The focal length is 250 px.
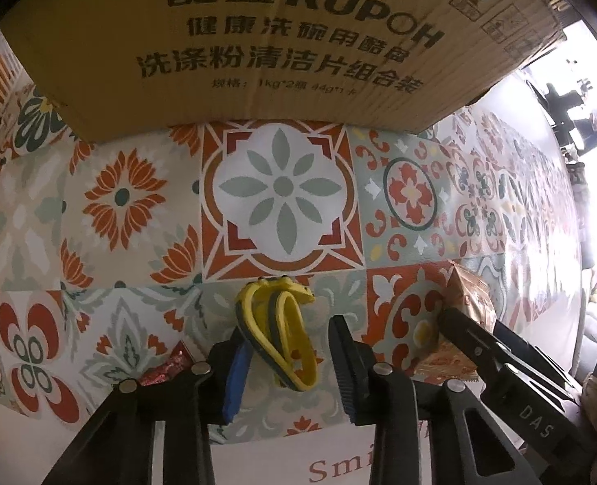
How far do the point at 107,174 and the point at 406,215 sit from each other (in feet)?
0.629

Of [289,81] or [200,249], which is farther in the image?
[200,249]

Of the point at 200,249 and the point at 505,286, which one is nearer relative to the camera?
the point at 200,249

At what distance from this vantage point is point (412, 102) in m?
0.121

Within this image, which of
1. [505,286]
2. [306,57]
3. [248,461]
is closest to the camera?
[306,57]

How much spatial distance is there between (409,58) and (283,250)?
0.389 ft

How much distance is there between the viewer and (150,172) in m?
0.118

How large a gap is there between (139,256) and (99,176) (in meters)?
0.058

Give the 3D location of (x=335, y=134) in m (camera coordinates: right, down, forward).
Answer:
(0.025, -0.071, 0.152)

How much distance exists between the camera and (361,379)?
74 millimetres

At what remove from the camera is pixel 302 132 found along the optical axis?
146mm

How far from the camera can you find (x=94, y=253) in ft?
0.342

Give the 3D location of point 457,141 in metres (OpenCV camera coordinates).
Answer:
(0.153, -0.100, 0.192)

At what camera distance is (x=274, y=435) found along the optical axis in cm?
11.8

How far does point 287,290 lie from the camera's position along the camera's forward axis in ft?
0.365

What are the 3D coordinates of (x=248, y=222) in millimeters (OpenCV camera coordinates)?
(-26, -11, 130)

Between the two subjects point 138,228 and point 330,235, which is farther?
point 330,235

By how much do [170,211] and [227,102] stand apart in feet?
0.210

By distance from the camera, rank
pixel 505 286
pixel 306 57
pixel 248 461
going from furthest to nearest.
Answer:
1. pixel 505 286
2. pixel 248 461
3. pixel 306 57

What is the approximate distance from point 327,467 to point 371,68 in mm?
242

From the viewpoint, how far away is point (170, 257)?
117 mm

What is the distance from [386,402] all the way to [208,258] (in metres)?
0.103

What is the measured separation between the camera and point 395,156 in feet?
0.537
